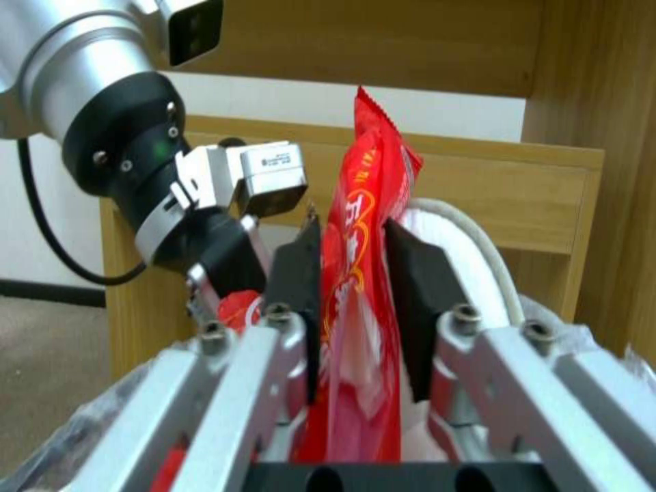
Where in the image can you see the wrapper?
(359,272)

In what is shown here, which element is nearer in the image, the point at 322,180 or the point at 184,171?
the point at 184,171

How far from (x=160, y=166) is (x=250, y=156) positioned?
0.162 ft

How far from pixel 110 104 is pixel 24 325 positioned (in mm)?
1199

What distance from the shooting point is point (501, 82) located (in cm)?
64.6

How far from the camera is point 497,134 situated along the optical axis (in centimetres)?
89.9

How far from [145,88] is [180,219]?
0.181ft

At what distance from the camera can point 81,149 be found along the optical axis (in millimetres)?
163

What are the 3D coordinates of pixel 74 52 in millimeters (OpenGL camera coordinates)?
(-126, 72, -163)

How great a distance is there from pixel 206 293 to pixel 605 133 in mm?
548

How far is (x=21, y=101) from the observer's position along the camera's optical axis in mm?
171

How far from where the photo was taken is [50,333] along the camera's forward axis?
97.9 centimetres

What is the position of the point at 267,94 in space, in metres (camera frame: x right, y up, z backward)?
(-0.169, 0.313, -0.904)

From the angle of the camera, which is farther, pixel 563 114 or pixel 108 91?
pixel 563 114

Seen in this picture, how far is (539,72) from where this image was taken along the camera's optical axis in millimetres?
614

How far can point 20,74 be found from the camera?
163 millimetres

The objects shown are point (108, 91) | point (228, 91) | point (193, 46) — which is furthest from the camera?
point (228, 91)

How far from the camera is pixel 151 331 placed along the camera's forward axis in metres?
0.446
